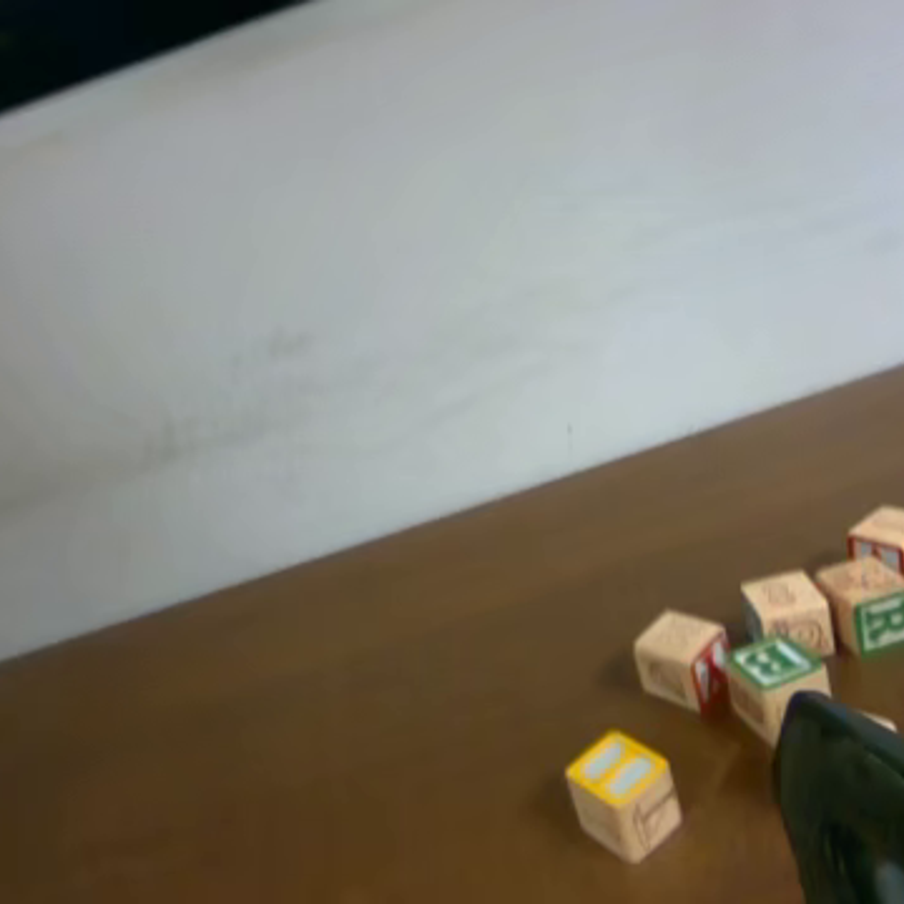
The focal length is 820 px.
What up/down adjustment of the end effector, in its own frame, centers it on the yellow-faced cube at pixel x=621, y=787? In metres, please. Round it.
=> The gripper should go 0.18 m down.
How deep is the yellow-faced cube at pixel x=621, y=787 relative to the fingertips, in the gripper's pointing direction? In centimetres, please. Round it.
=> Something like 15 cm.
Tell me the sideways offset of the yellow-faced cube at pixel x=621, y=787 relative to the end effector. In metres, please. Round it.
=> Around 0.09 m right.
